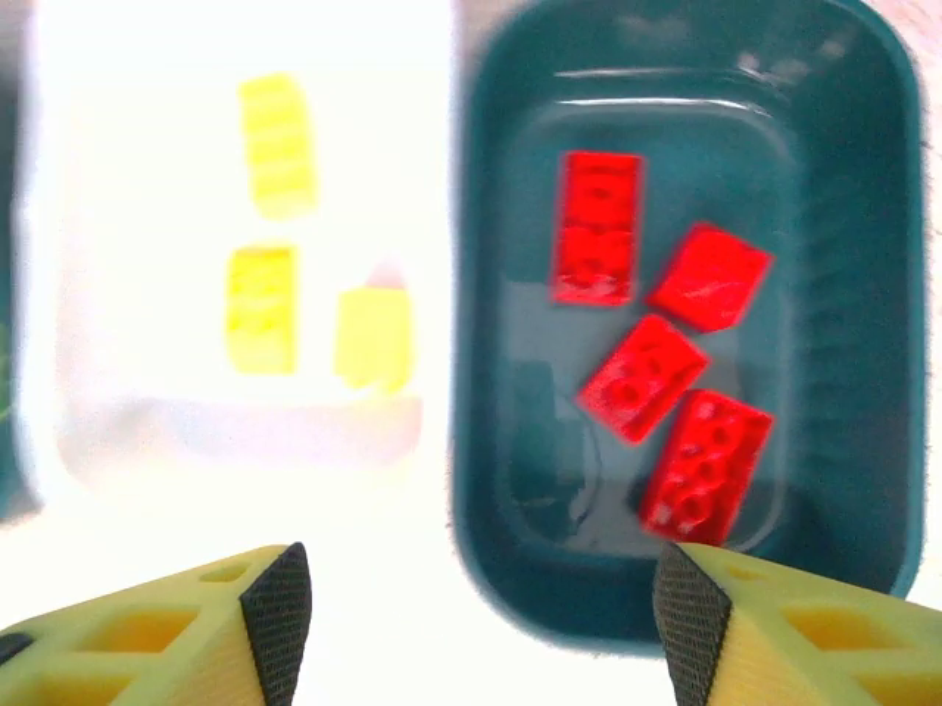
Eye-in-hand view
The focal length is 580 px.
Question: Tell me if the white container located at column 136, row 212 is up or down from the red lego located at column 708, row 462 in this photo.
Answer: Up

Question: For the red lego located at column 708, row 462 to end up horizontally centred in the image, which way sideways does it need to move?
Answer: Left

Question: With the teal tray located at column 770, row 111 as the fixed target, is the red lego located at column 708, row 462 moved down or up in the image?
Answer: Up

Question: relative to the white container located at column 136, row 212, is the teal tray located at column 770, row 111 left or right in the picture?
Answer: Right

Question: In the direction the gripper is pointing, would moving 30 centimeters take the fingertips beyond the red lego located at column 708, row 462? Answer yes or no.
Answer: Yes

